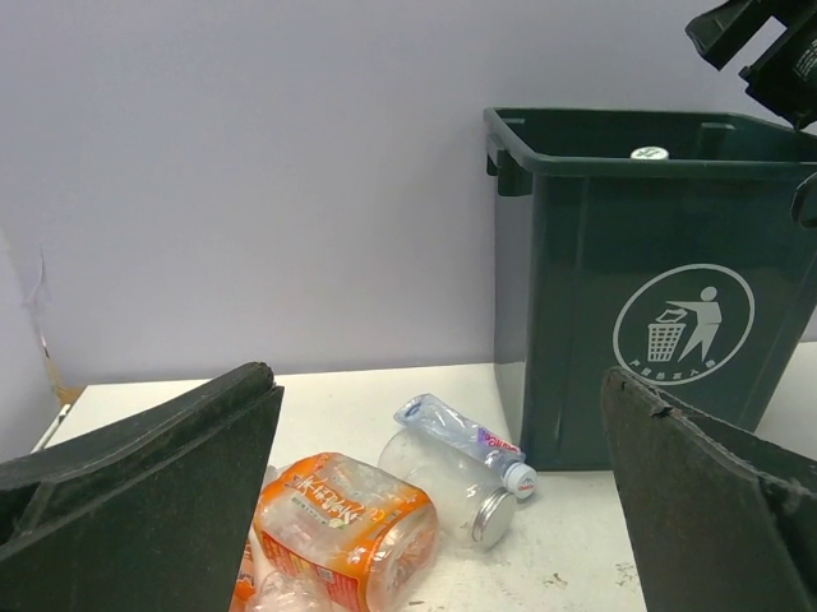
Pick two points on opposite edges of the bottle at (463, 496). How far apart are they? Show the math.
Actual span ≈ 13.5 cm
Opposite edges: (399, 432), (502, 535)
Apparent span = √((502 − 399)² + (535 − 432)²) = 146 px
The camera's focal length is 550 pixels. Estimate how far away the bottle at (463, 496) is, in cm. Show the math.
Distance from the camera = focal length × actual span / apparent span = 550 × 13.5 / 146 = 50.9 cm
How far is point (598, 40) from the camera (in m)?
0.617
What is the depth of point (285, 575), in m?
0.440
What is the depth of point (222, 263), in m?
0.668
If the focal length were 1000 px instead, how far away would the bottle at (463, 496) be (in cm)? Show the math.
Distance from the camera = focal length × actual span / apparent span = 1000 × 13.5 / 146 = 92.5 cm
